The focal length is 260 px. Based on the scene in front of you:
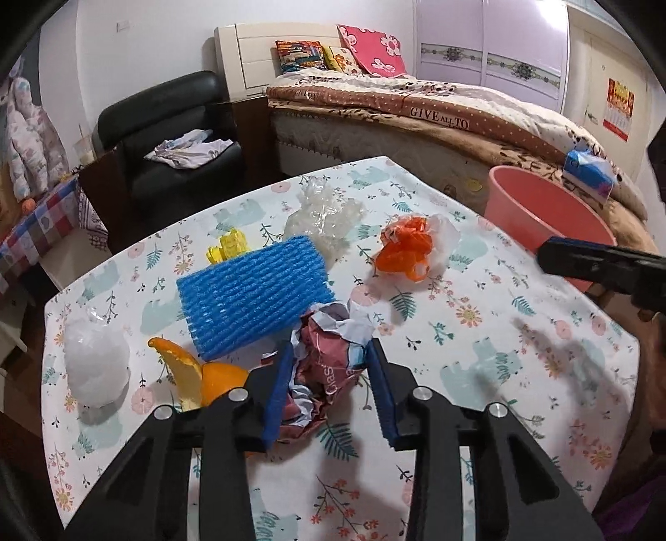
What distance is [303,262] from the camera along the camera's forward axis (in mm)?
154

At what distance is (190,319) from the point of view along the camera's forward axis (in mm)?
128

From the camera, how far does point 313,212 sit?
0.650 ft

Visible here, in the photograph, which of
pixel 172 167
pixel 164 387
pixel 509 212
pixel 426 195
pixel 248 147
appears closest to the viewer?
pixel 164 387

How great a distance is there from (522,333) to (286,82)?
1.483 m

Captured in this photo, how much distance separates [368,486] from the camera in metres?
0.100

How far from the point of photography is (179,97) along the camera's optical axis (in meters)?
1.005

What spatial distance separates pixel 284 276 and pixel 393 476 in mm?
128

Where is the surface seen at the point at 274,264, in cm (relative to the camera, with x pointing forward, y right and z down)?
(14.9, -3.4, -1.1)

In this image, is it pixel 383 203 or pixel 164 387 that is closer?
pixel 164 387

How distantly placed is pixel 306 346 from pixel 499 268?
195 mm

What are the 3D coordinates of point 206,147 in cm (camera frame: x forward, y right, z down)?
(92.8, -55.4, -60.2)

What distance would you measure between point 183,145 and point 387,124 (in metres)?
0.921

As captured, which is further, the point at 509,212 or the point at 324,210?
the point at 509,212

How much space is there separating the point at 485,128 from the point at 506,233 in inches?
19.19

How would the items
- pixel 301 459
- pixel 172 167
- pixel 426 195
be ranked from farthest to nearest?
pixel 172 167 → pixel 426 195 → pixel 301 459

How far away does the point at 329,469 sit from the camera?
108 mm

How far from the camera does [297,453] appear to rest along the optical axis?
0.114 meters

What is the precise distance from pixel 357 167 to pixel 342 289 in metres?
0.215

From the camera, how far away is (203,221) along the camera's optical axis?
0.252 metres

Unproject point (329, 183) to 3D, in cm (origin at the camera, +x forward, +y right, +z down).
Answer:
(30.4, -0.2, -12.4)

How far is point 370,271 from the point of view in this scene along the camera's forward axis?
20.5 centimetres

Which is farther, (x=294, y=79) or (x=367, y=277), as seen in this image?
(x=294, y=79)
